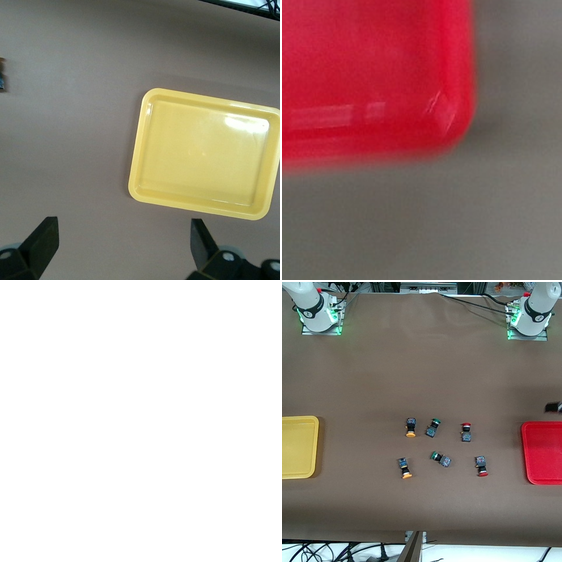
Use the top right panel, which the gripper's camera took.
Query: Is the camera more than 60 cm away from the spot at pixel (395, 257)? (yes/no)
Result: no
Query: Work out how far the spot at pixel (392, 73) is from the camera's viewpoint. (in cm)
Result: 37 cm
Query: Please tell me whether the spot at pixel (367, 19) or the spot at pixel (450, 216) is farther from the camera.
Result: the spot at pixel (450, 216)
Query: How far away from the viewer does the spot at pixel (457, 210) sit? (in cm)
Result: 42 cm
Query: Distance of the spot at pixel (489, 187) from the lens? (in cm)
Result: 41 cm
Query: How far away from the viewer does the spot at pixel (414, 221) sit? (in cm)
Result: 42 cm
